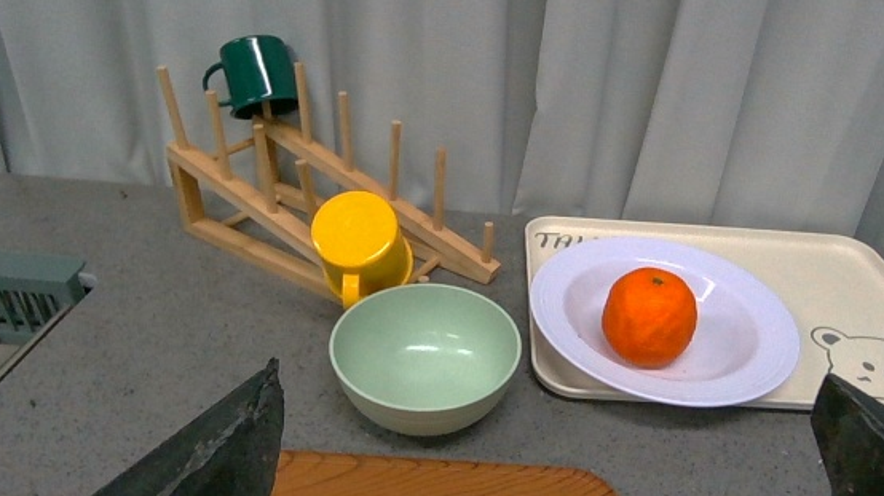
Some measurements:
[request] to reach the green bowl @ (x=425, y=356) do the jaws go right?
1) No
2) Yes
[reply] 1
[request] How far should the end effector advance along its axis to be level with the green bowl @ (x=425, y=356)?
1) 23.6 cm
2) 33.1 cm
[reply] 2
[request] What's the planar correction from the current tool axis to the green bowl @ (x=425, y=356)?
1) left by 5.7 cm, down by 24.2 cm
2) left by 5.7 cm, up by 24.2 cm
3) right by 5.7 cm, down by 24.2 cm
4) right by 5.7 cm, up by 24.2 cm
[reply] 1
